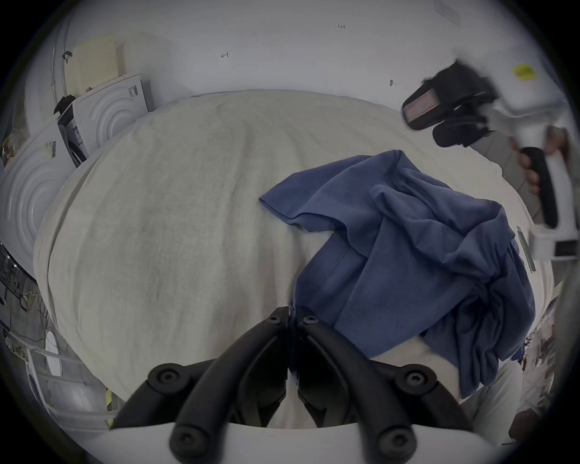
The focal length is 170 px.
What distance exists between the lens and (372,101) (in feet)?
2.487

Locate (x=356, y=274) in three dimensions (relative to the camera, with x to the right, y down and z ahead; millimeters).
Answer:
(56, 35, 136)

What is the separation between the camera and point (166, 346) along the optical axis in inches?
3.54

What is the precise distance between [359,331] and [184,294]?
0.457ft

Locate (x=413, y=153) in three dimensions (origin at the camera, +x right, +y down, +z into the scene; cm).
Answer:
(27.9, -17.9, 29.9)

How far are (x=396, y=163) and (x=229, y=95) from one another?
2.546ft

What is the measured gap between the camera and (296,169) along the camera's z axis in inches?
8.30

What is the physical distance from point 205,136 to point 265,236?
0.271 m

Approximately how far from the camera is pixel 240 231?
0.154m

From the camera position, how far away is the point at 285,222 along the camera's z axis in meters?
0.160

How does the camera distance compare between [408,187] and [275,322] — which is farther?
[408,187]

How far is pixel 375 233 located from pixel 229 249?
5.50 inches

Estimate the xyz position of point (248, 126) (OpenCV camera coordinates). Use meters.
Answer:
(-0.086, -0.215, 0.299)

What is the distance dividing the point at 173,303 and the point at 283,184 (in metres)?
0.157

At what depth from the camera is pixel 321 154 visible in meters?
0.240

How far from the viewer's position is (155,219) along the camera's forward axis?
157mm

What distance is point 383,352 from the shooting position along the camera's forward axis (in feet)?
0.326

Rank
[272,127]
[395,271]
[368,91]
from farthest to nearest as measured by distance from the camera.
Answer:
[368,91]
[272,127]
[395,271]

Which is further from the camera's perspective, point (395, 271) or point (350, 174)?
point (350, 174)

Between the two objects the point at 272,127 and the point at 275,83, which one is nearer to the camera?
the point at 272,127

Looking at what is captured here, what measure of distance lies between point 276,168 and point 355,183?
100 mm

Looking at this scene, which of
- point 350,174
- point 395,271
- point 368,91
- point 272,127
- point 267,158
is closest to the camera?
point 395,271

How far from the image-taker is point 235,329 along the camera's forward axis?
0.347 ft
